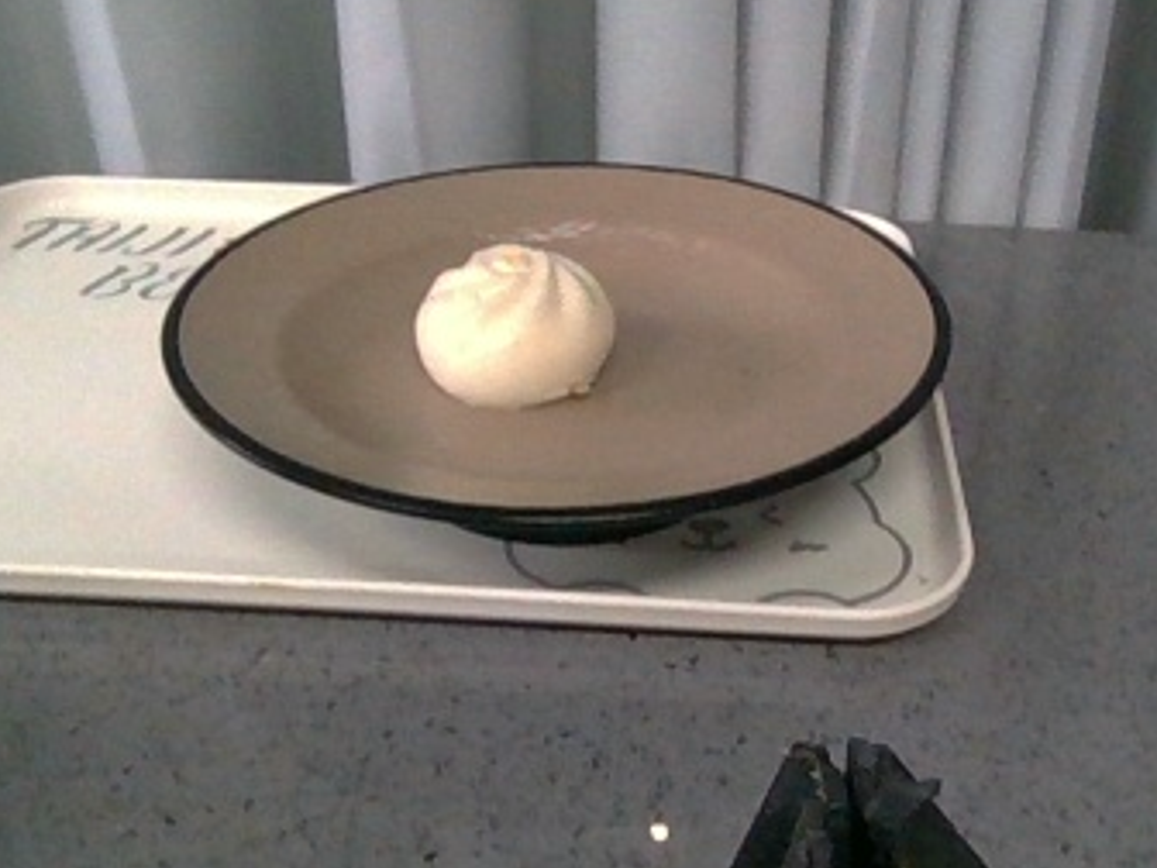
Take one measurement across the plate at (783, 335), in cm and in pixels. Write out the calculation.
Physical size ≈ 21.7 cm
Edges: (163, 353), (948, 353)
Size in pixels = 948 - 163 = 785 px
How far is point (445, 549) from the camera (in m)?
0.384
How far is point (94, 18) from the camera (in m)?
0.573
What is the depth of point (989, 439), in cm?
45.2
